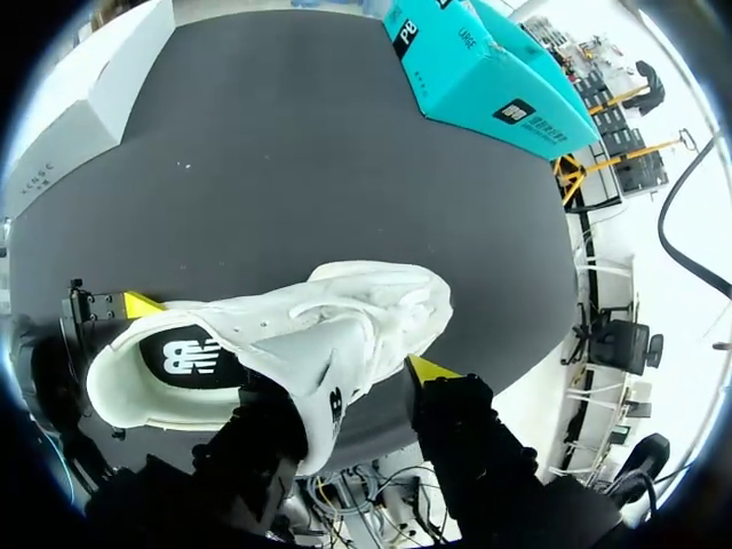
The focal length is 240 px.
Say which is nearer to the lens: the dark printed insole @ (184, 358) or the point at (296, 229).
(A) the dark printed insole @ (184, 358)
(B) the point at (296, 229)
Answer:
(A) the dark printed insole @ (184, 358)
